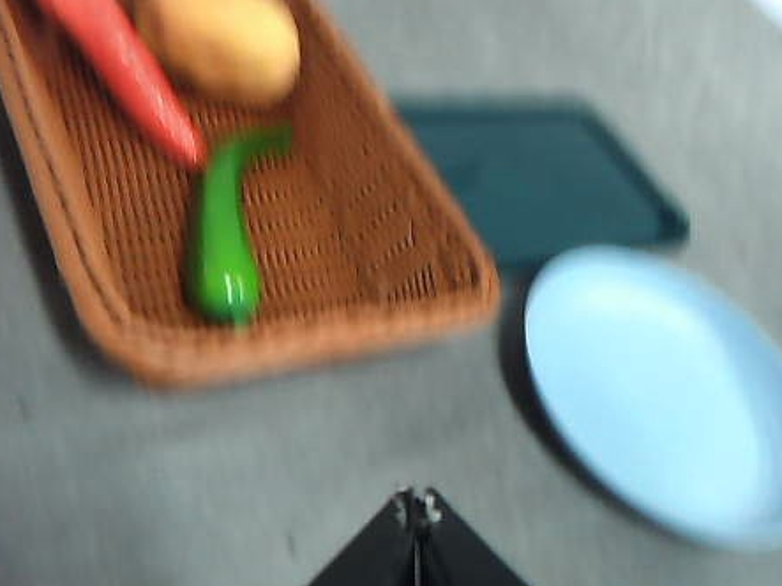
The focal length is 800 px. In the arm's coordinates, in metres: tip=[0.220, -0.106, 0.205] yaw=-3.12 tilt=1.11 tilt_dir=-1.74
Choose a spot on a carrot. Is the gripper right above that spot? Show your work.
Carrot: at (106, 36)
Spot straight below the gripper: below the image
Error right in the image ≈ -0.115 m
Error up in the image ≈ 0.318 m
Image right, in the arm's axes = (cos(yaw), sin(yaw)) = (cos(-3.12), sin(-3.12)) = (-1.000, -0.022)
Image up, in the arm's axes = (-sin(yaw), cos(yaw)) = (0.022, -1.000)
Move = error right · image right + error up · image up = -0.115 · (-1.000, -0.022) + 0.318 · (0.022, -1.000) = (0.122, -0.315) m
New position = tip + move = (0.220, -0.106) + (0.122, -0.315) = (0.342, -0.421) m
Distance to move = √(0.122² + (-0.315)²) = 0.338 m
Lined up (within 0.02 m)? 0.338 ≥ 0.02, so no
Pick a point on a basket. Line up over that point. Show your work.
Basket: at (106, 308)
Spot straight below the gripper: below the image
Error right in the image ≈ -0.074 m
Error up in the image ≈ 0.145 m
Image right, in the arm's axes = (cos(yaw), sin(yaw)) = (cos(-3.12), sin(-3.12)) = (-1.000, -0.022)
Image up, in the arm's axes = (-sin(yaw), cos(yaw)) = (0.022, -1.000)
Move = error right · image right + error up · image up = -0.074 · (-1.000, -0.022) + 0.145 · (0.022, -1.000) = (0.077, -0.143) m
New position = tip + move = (0.220, -0.106) + (0.077, -0.143) = (0.297, -0.249) m
Distance to move = √(0.077² + (-0.143)²) = 0.162 m
Lined up before moving (within 0.02 m)? 0.162 ≥ 0.02, so no
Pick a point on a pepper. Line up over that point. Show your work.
Pepper: at (223, 230)
Spot straight below the gripper: below the image
Error right in the image ≈ -0.039 m
Error up in the image ≈ 0.224 m
Image right, in the arm's axes = (cos(yaw), sin(yaw)) = (cos(-3.12), sin(-3.12)) = (-1.000, -0.022)
Image up, in the arm's axes = (-sin(yaw), cos(yaw)) = (0.022, -1.000)
Move = error right · image right + error up · image up = -0.039 · (-1.000, -0.022) + 0.224 · (0.022, -1.000) = (0.044, -0.223) m
New position = tip + move = (0.220, -0.106) + (0.044, -0.223) = (0.264, -0.329) m
Distance to move = √(0.044² + (-0.223)²) = 0.227 m
Lined up before moving (within 0.02 m)? 0.227 ≥ 0.02, so no
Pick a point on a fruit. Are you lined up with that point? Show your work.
Fruit: at (219, 34)
Spot straight below the gripper: below the image
Error right in the image ≈ -0.064 m
Error up in the image ≈ 0.350 m
Image right, in the arm's axes = (cos(yaw), sin(yaw)) = (cos(-3.12), sin(-3.12)) = (-1.000, -0.022)
Image up, in the arm's axes = (-sin(yaw), cos(yaw)) = (0.022, -1.000)
Move = error right · image right + error up · image up = -0.064 · (-1.000, -0.022) + 0.350 · (0.022, -1.000) = (0.072, -0.349) m
New position = tip + move = (0.220, -0.106) + (0.072, -0.349) = (0.292, -0.455) m
Distance to move = √(0.072² + (-0.349)²) = 0.356 m
Lined up (within 0.02 m)? 0.356 ≥ 0.02, so no
